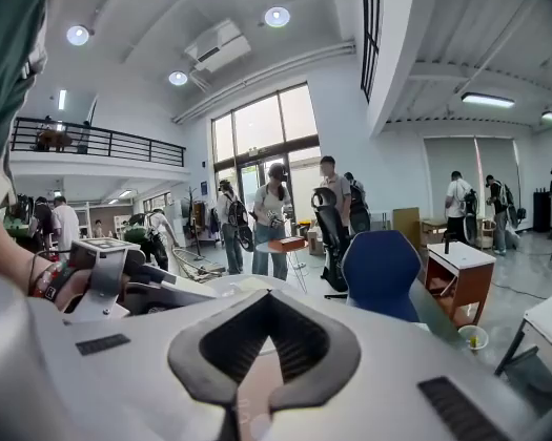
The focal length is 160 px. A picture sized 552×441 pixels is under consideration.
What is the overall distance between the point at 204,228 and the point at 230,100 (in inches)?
156.50

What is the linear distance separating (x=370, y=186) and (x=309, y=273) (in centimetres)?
228.4

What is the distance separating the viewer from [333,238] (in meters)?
1.272

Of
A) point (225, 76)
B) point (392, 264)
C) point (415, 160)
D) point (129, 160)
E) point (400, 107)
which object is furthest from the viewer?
point (225, 76)

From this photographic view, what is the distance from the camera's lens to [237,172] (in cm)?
447.4

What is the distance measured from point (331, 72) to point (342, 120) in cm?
137.3

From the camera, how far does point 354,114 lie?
2918 mm

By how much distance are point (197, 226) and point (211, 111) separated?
372.4cm

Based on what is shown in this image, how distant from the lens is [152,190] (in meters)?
5.794

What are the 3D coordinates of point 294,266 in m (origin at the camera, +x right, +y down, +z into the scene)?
(0.309, 0.748, 2.547)

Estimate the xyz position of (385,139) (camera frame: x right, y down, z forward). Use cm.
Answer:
(233.6, -169.7, 275.2)

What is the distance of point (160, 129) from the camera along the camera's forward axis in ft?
13.233

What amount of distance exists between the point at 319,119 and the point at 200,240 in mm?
4774

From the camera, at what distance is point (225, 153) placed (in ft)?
15.128

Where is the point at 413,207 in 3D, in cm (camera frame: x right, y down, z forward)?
(287.4, -23.8, 272.2)

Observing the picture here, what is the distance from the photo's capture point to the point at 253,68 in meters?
3.326

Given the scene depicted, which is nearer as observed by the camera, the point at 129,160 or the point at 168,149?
the point at 129,160

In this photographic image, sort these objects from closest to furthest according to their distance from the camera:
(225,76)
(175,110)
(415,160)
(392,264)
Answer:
(392,264) < (415,160) < (225,76) < (175,110)

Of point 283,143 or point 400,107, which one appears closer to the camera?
point 400,107

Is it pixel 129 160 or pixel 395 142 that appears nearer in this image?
pixel 395 142

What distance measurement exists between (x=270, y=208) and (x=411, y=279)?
1.447m

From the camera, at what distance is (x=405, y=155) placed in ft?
8.669

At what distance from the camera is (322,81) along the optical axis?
10.002 ft
